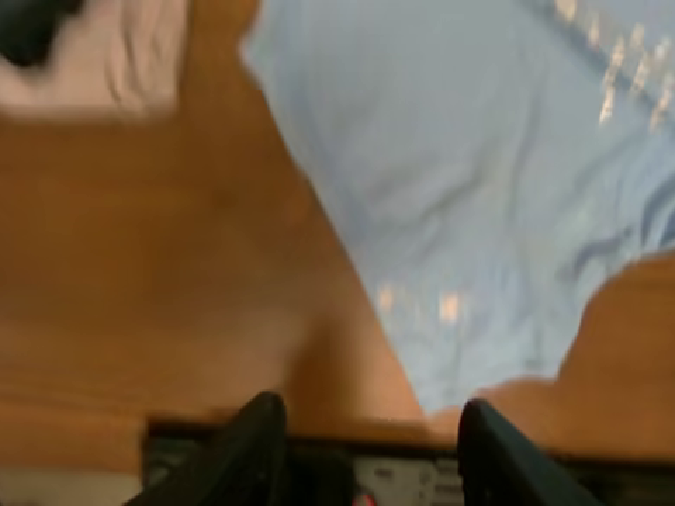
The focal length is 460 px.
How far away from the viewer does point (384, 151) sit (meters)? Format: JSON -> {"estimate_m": 0.337}
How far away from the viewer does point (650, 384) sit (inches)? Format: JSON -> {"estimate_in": 15.0}
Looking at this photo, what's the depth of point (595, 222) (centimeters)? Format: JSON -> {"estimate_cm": 34.4}
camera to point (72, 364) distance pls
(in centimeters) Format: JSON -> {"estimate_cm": 39.7}
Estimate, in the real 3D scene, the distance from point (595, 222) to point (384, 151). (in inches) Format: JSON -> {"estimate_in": 6.9}
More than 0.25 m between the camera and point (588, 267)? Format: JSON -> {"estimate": true}
